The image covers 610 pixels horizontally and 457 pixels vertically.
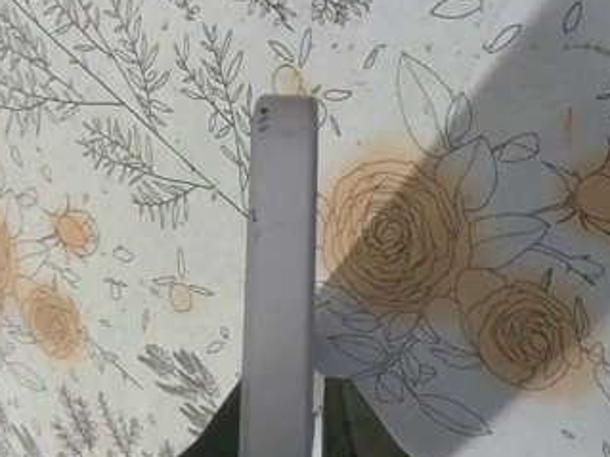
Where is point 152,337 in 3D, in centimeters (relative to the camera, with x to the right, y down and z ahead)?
(-5.0, 3.6, 26.7)

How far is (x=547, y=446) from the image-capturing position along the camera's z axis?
199 millimetres

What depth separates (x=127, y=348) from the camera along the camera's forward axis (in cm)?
27.4

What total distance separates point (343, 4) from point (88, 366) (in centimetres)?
15.6

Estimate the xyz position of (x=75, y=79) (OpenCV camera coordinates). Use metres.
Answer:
(-0.071, -0.046, 0.260)

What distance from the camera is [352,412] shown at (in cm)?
12.0

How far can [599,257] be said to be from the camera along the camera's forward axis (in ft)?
0.601

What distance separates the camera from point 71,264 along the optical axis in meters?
0.280

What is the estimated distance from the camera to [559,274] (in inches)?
7.44

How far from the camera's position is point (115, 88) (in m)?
0.252

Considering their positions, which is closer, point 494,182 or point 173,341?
point 494,182

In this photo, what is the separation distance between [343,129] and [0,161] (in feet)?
0.455

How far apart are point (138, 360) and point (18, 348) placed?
0.208 ft

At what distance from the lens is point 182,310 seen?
25.7 cm

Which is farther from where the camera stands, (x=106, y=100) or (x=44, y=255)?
(x=44, y=255)

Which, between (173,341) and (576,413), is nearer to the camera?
(576,413)

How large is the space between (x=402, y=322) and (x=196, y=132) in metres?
0.080

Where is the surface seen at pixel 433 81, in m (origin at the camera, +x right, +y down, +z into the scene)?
(0.030, -0.034, 0.197)

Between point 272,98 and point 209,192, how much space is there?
14.3 cm

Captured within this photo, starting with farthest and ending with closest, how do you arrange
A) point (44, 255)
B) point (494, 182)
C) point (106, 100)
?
point (44, 255), point (106, 100), point (494, 182)

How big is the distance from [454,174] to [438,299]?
32 mm

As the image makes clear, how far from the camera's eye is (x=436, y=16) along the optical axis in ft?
0.634

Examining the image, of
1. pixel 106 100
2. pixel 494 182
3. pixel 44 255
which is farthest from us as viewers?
pixel 44 255
